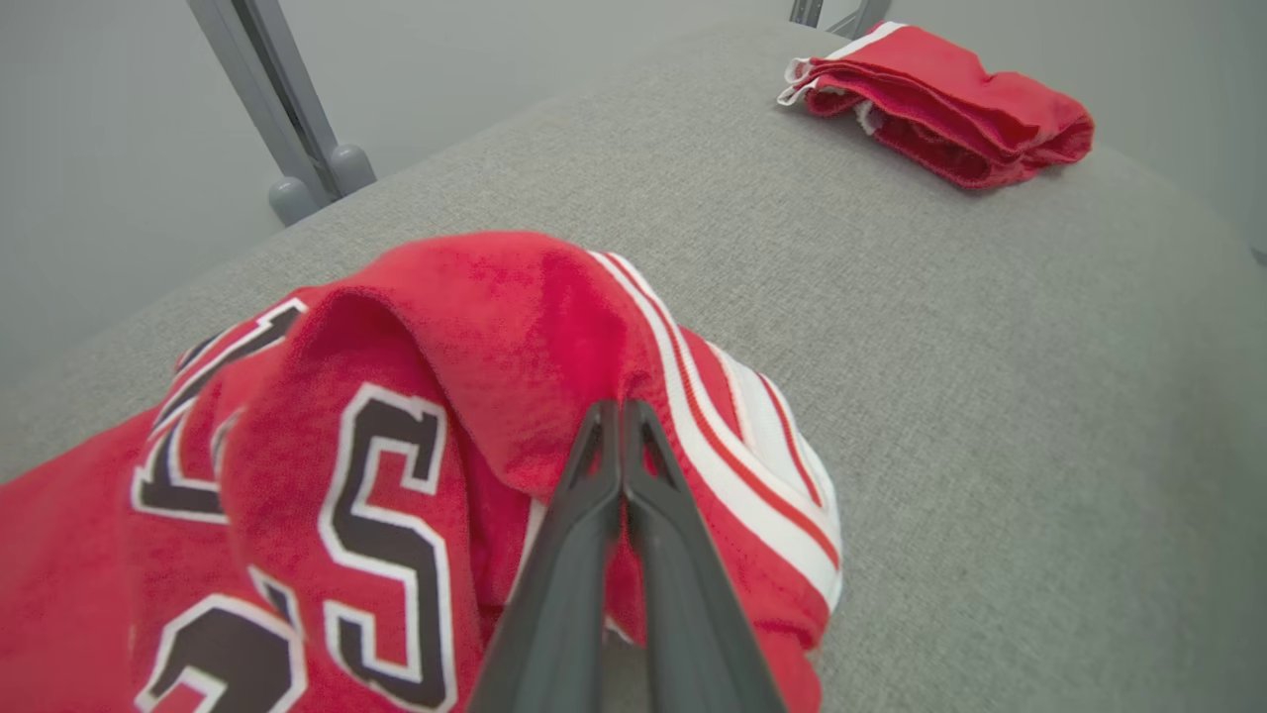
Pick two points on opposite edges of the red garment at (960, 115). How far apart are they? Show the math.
Physical span ≈ 16.8 cm
Edge pixels: (829, 55), (1064, 163)
Span in the image = sqrt((1064 - 829)^2 + (163 - 55)^2) = 259 px
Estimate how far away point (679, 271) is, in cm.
23.6
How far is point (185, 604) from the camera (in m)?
0.101
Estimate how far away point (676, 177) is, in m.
0.288
